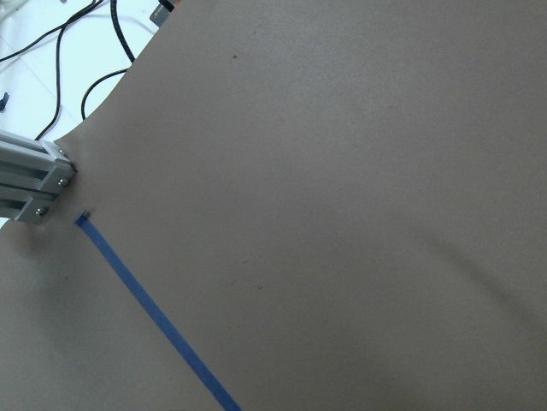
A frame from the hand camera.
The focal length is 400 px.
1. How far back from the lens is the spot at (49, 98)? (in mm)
~515 millimeters
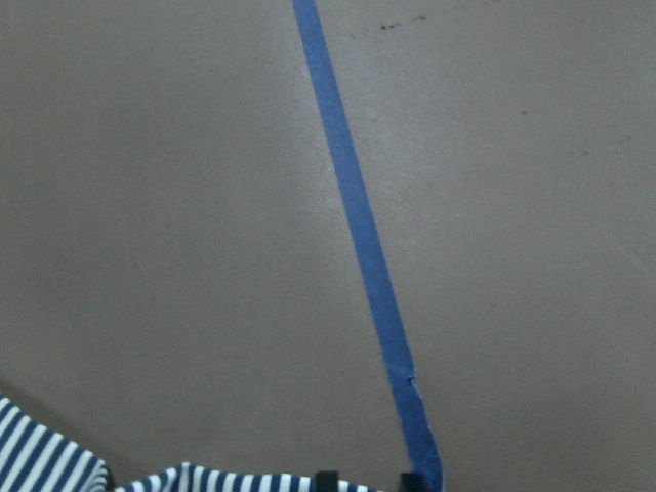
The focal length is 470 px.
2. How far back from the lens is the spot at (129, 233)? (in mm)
~193 millimeters
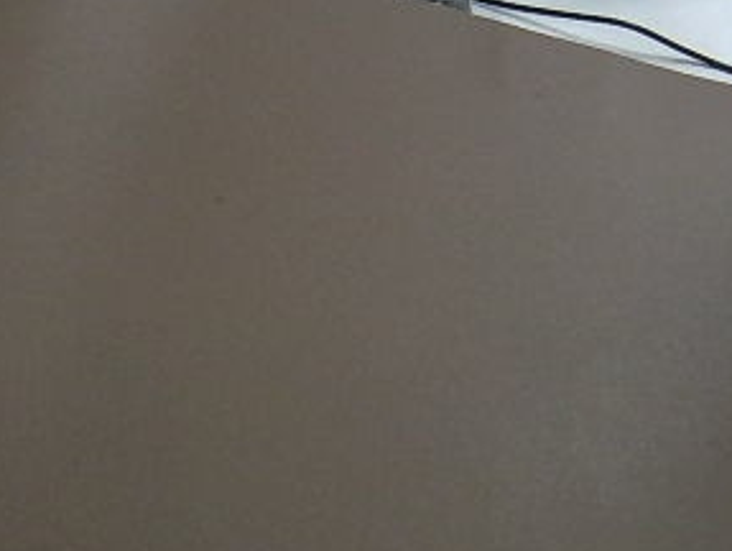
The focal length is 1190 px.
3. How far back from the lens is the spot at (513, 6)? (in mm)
~619 millimeters
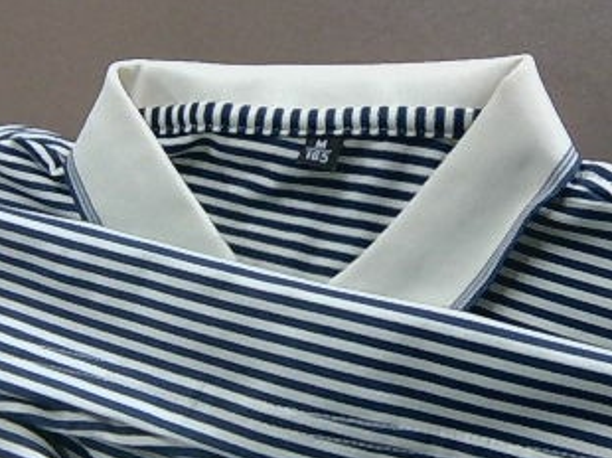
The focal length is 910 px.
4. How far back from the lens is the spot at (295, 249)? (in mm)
~310 millimeters
